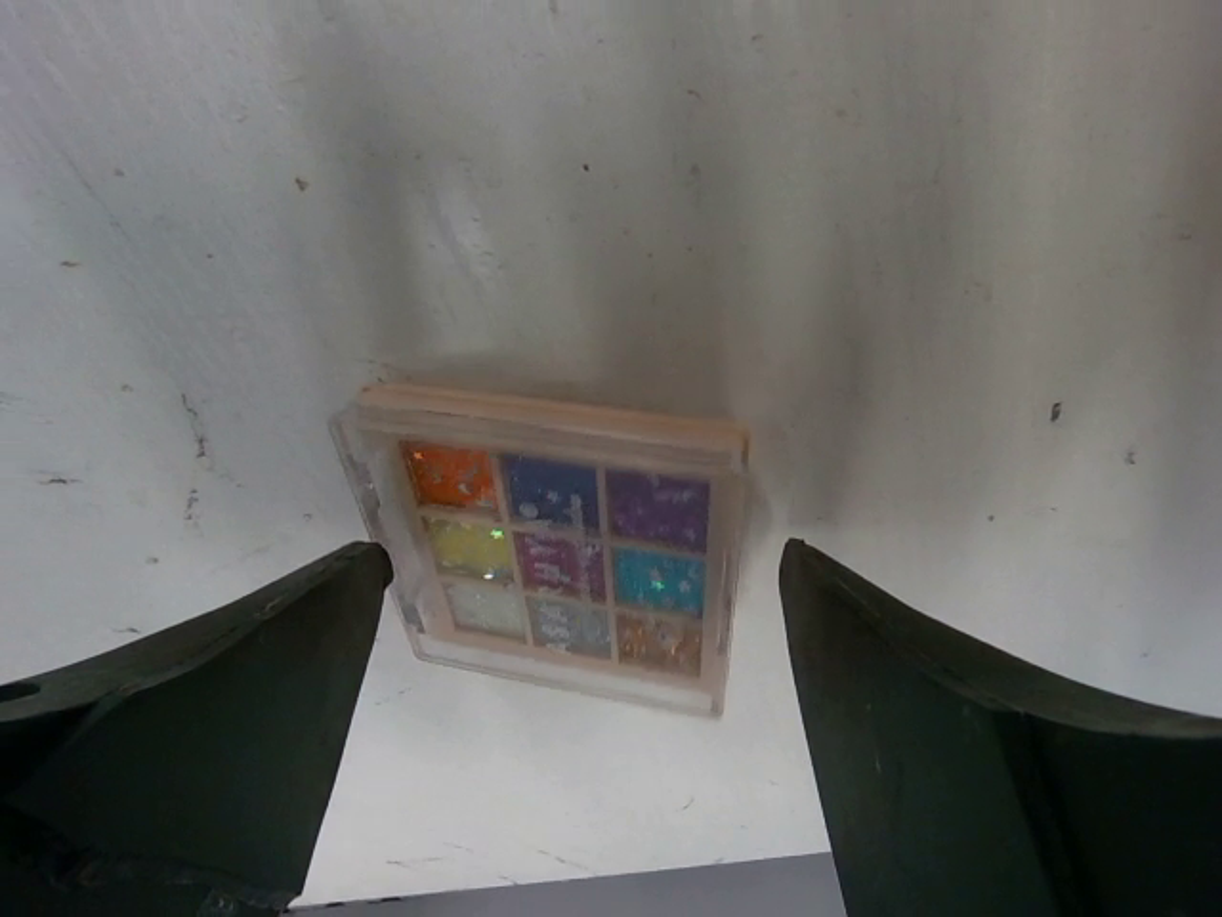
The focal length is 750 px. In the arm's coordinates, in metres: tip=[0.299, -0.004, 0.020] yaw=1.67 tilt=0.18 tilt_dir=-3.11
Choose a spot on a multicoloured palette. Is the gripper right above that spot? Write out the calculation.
Multicoloured palette: pixel (554, 554)
Spot straight below the gripper: (579, 553)
Error right in the picture: about -0.005 m
Error up in the picture: about 0.000 m
Picture right, in the arm's axes = (cos(yaw), sin(yaw)) = (cos(1.67), sin(1.67)) = (-0.099, 0.995)
Picture up, in the arm's axes = (-sin(yaw), cos(yaw)) = (-0.995, -0.099)
Move = error right * picture right + error up * picture up = -0.005 * (-0.099, 0.995) + 0.000 * (-0.995, -0.099) = (0.000, -0.005) m
New position = tip + move = (0.299, -0.004) + (0.000, -0.005) = (0.299, -0.009) m
Distance to move = sqrt(0.000^2 + (-0.005)^2) = 0.005 m
Lined up (within 0.02 m)? 0.005 < 0.02, so yes
